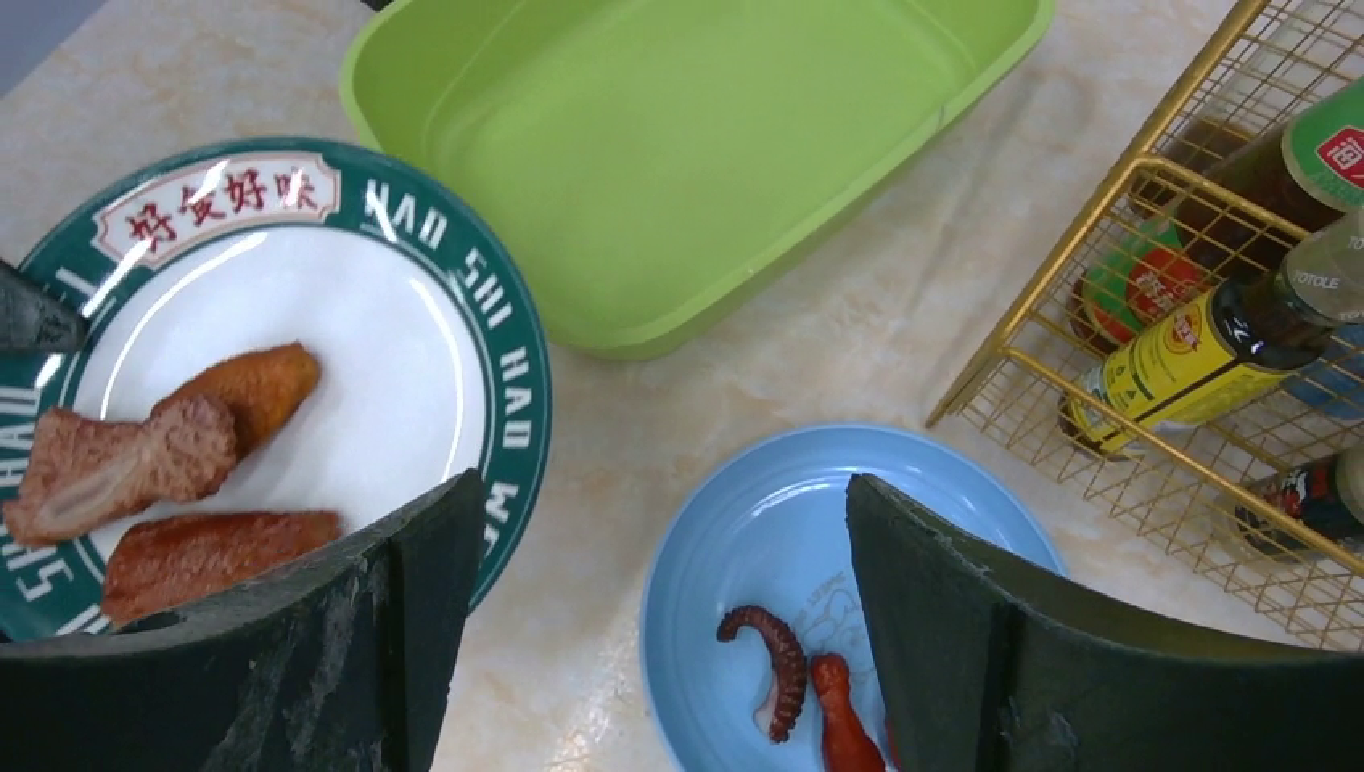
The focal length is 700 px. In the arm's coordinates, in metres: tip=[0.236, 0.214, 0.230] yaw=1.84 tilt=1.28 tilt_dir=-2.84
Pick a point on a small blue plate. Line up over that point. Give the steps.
Small blue plate: pixel (756, 547)
Going straight down, the gripper lands at: (704, 601)
Offset right in the picture ≈ 0.027 m
Offset up in the picture ≈ 0.026 m
Picture right, in the arm's axes = (cos(yaw), sin(yaw)) = (cos(1.84), sin(1.84)) = (-0.266, 0.964)
Picture up, in the arm's axes = (-sin(yaw), cos(yaw)) = (-0.964, -0.266)
Move = offset right * picture right + offset up * picture up = 0.027 * (-0.266, 0.964) + 0.026 * (-0.964, -0.266) = (-0.032, 0.019) m
Goal = tip + move = (0.236, 0.214) + (-0.032, 0.019) = (0.204, 0.233) m
Length of the move = sqrt((-0.032)^2 + 0.019^2) = 0.037 m
Lined up before the move (within 0.02 m)? 0.037 >= 0.02, so no
